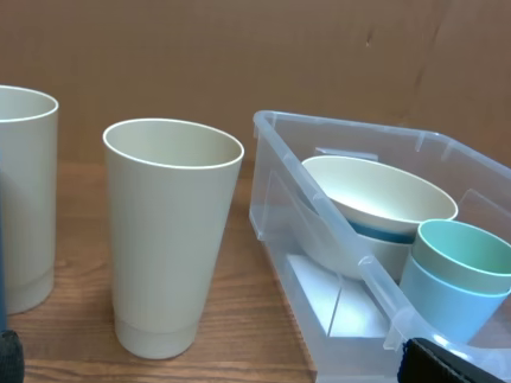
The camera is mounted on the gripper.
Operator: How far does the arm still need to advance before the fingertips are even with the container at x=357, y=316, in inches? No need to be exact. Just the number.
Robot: 5
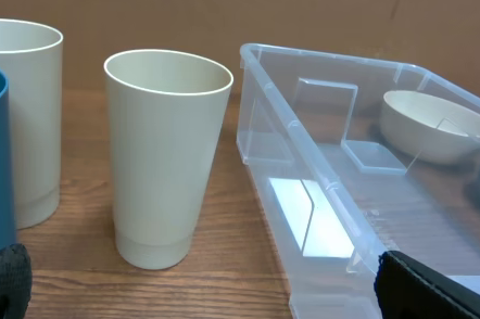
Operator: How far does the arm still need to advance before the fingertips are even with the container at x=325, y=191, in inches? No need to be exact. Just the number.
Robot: 4
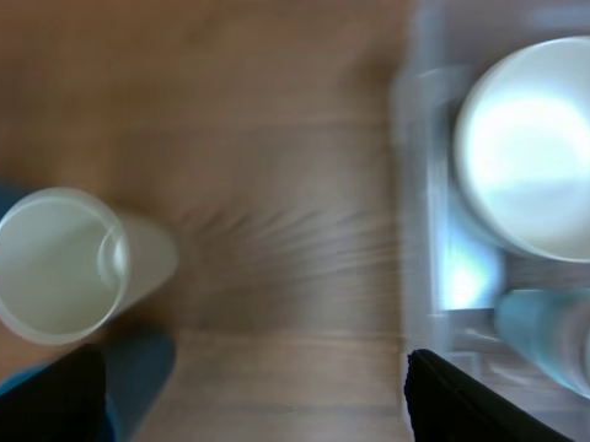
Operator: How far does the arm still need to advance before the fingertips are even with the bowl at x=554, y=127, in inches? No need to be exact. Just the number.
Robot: 11
